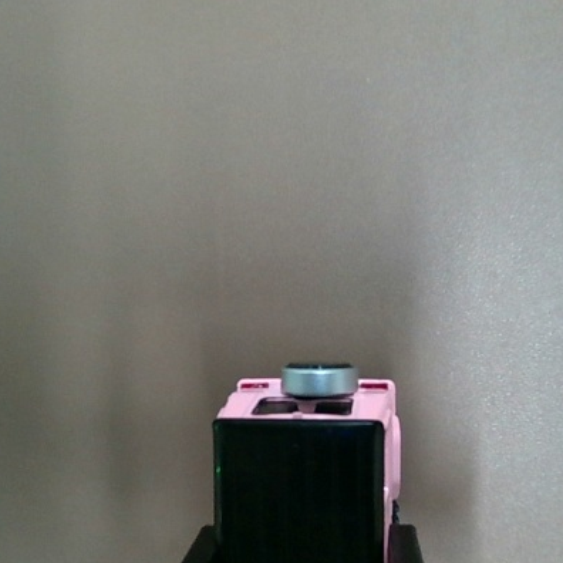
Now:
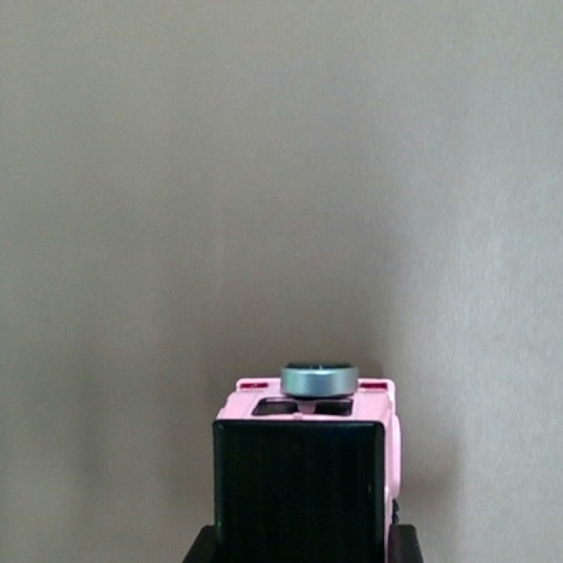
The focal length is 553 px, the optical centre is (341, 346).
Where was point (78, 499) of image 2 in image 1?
[94, 258]
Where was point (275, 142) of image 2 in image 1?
out of view
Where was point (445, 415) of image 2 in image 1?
[464, 146]
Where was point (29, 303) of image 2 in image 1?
[43, 61]
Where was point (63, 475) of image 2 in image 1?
[79, 234]
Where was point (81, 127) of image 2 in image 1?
out of view
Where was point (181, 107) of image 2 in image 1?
out of view
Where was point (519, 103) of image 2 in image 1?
out of view
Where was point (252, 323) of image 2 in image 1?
[265, 64]
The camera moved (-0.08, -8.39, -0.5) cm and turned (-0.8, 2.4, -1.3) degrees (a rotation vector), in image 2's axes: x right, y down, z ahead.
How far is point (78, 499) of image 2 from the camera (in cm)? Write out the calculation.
Same point in image 1: (94, 258)
Lens distortion: small
Without the rotation = (94, 258) rotated by (0.8, -2.4, 1.3) degrees = (67, 242)
Disparity in y = 242 − 499 = -257 px
Pixels from centre = 242 − 346 = -104 px
Depth = (focal length × move down − pixels from centre × move ahead) / disparity = (553 × (-8.39) − (-104) × (-0.5)) / (-257) = (-4639.67 − 52) / (-257) = -4691.67 / (-257) = 18.3 cm
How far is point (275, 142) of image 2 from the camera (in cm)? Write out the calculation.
Same point in image 1: out of view, so can't triangulate
Estimated depth ≈ 17.0 cm
